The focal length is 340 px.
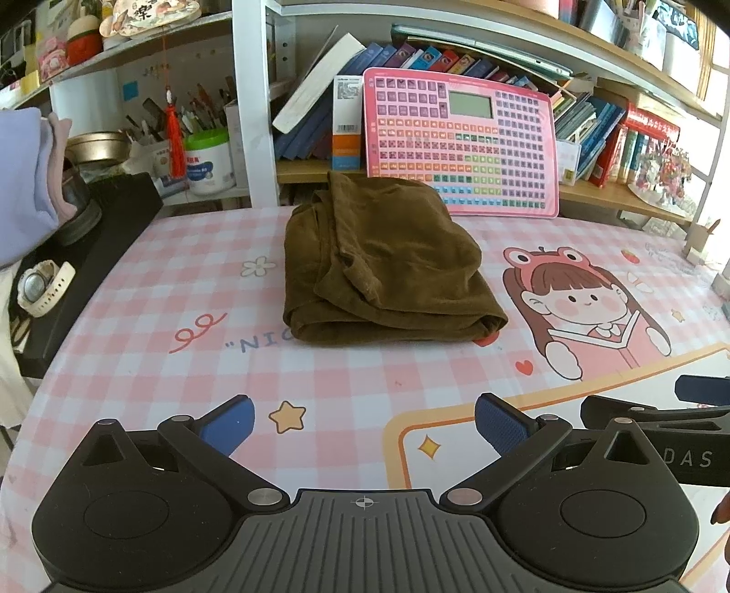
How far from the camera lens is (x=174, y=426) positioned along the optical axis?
0.083 metres

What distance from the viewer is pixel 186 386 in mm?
237

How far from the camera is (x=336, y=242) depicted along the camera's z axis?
11.28 inches

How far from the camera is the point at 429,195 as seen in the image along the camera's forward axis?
0.366 metres

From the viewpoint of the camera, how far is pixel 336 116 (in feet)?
1.345

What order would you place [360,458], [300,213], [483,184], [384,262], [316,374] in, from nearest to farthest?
[360,458]
[316,374]
[384,262]
[300,213]
[483,184]

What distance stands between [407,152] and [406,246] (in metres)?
0.199

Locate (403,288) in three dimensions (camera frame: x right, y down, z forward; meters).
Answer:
(0.029, -0.021, 0.263)

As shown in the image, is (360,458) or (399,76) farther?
(399,76)

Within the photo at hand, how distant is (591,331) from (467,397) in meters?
0.169

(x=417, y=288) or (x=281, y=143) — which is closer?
(x=417, y=288)

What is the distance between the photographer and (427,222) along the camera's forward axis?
31.7 centimetres

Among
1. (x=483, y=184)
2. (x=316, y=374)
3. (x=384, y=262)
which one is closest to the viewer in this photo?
(x=316, y=374)

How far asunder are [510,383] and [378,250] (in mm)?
159

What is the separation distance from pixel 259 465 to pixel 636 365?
0.346 m

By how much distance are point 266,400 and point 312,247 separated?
0.131 meters

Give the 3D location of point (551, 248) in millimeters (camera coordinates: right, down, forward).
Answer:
(252, -90, 409)

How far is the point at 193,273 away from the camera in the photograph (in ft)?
1.140

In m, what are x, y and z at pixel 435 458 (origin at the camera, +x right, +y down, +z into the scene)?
(0.045, 0.092, 0.204)

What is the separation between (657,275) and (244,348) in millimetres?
576

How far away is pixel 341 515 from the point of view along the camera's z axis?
0.055 meters

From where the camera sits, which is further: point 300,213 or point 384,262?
point 300,213

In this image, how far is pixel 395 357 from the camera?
0.267m
